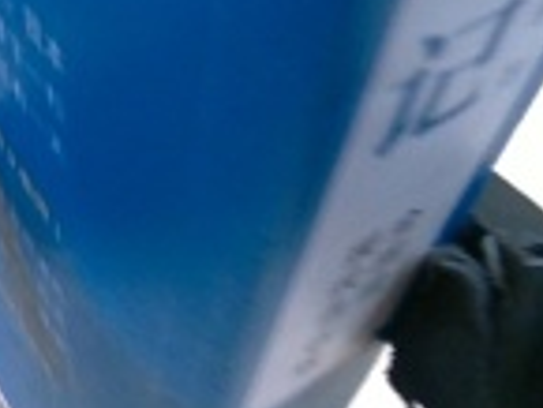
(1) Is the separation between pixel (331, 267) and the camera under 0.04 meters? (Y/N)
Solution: N
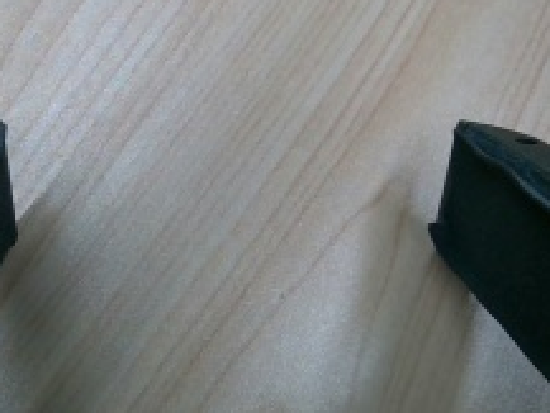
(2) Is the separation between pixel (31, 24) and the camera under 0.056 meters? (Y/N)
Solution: N
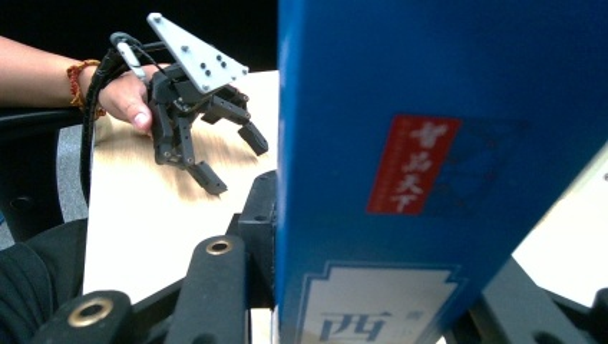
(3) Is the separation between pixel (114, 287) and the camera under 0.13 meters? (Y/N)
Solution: N
